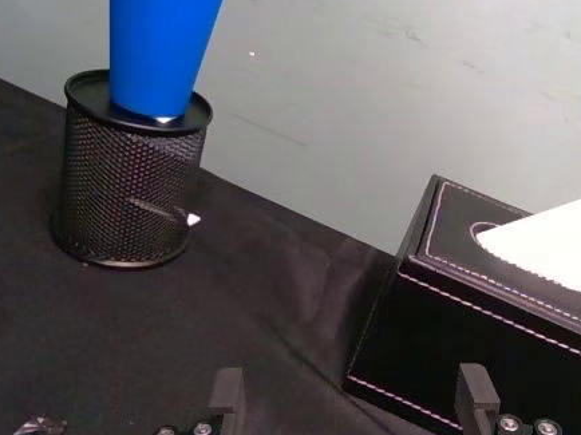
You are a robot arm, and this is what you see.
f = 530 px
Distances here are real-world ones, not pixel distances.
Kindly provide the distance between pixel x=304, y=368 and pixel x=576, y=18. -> 48.4 centimeters
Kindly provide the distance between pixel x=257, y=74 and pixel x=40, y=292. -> 48.4 centimeters
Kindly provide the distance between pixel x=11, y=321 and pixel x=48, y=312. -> 1.8 centimeters
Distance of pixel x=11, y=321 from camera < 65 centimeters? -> yep
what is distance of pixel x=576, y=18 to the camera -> 54.1 centimeters
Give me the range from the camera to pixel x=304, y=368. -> 29.8 centimeters
